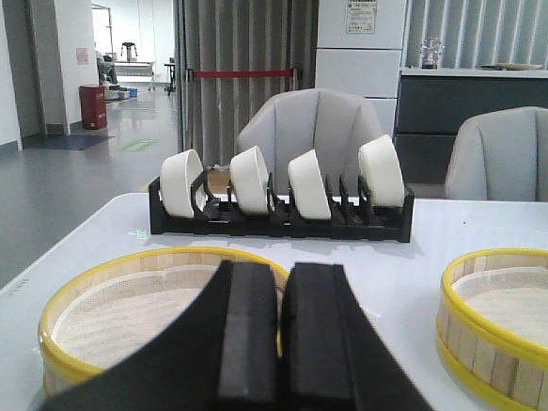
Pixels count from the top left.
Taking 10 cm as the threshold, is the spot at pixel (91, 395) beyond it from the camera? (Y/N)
N

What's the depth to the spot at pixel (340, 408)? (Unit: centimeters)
about 7.2 cm

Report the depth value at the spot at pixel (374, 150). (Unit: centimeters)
about 70.5 cm

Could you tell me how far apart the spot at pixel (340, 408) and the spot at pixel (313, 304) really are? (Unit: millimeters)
about 27 mm

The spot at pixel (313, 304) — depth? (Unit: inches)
about 3.8 in

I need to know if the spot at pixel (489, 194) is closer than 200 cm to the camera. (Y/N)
Y

